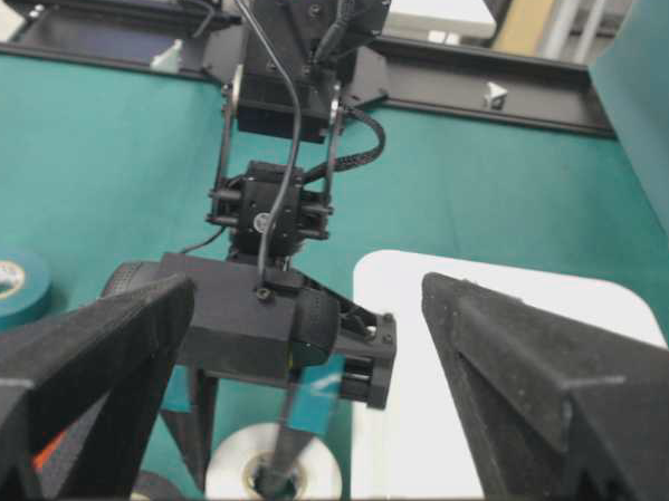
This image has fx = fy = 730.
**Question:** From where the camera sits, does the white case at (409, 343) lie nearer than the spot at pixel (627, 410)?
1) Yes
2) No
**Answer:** 2

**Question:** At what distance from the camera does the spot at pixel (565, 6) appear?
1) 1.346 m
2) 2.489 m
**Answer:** 2

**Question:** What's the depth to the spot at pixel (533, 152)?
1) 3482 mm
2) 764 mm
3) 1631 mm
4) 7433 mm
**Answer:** 2

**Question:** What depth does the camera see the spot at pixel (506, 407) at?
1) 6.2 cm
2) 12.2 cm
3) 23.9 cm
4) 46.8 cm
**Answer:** 2

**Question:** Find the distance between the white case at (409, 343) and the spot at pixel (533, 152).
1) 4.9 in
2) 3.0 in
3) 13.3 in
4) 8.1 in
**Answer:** 3

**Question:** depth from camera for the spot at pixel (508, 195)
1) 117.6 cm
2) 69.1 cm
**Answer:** 2

